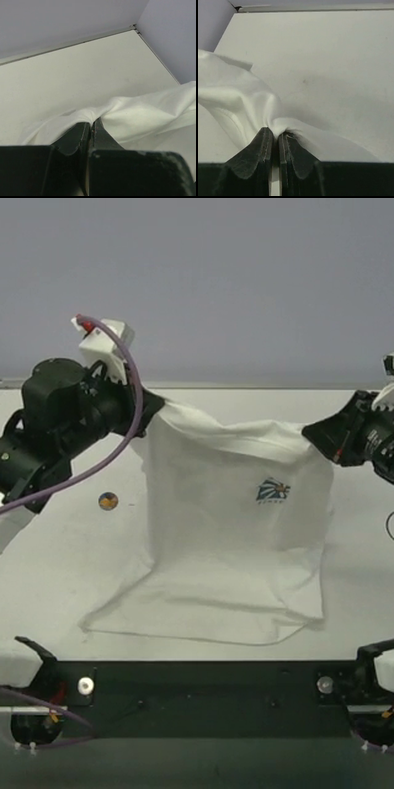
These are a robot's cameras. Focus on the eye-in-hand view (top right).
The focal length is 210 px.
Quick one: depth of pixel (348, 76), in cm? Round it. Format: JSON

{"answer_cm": 56}

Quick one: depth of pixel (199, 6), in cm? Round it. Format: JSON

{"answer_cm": 82}

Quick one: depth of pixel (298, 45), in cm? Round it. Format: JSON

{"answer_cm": 68}

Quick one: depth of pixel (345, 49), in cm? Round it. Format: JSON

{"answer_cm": 60}

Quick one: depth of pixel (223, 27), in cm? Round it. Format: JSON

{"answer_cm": 94}

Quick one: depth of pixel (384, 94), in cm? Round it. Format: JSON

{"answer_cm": 51}

